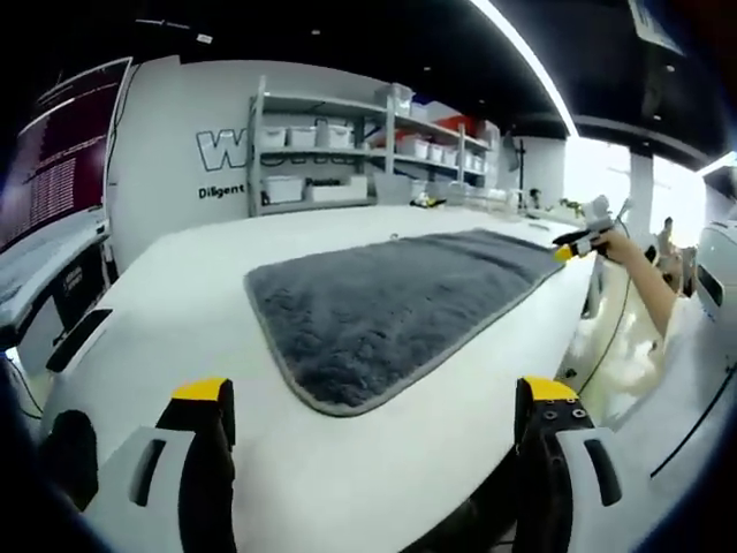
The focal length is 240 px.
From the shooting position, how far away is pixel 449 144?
4058 millimetres

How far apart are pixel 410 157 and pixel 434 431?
3256 millimetres

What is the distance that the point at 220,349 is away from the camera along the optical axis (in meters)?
0.189

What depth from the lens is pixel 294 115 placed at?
7.656 ft

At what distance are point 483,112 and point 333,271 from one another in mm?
5951

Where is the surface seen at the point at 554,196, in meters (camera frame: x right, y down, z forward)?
(4.661, -2.062, 4.824)

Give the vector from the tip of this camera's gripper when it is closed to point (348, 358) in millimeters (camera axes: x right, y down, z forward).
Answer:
(-17, 13, 57)

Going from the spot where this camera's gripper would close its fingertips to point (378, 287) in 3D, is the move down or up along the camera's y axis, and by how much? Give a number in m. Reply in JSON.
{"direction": "up", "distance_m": 0.037}

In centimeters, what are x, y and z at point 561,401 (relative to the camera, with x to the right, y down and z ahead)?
(7.7, 5.1, 6.8)

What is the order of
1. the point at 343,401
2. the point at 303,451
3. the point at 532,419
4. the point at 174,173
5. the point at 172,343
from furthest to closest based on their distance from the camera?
the point at 174,173
the point at 172,343
the point at 343,401
the point at 303,451
the point at 532,419

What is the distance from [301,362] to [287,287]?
0.479 feet

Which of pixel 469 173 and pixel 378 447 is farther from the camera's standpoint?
pixel 469 173

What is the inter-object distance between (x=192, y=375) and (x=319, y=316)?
139mm

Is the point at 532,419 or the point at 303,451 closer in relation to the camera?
the point at 532,419

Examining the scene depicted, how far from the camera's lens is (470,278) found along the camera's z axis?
34.8cm

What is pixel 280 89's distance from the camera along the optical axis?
2.107 meters

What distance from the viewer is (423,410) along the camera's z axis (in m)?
0.143

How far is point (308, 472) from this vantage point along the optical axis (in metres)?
0.097

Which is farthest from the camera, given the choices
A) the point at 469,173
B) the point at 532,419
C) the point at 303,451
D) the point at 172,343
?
the point at 469,173

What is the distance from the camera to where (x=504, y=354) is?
0.193 metres

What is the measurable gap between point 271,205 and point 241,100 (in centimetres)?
138.1

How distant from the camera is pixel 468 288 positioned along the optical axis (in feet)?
1.030

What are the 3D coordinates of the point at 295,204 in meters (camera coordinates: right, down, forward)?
(-0.776, -0.708, 2.264)

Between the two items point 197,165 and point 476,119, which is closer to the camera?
point 197,165

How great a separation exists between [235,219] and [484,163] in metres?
4.259

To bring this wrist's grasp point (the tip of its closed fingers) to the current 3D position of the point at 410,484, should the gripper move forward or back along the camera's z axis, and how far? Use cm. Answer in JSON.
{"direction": "back", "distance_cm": 3.1}

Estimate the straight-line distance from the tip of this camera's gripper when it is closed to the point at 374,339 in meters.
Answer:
0.084
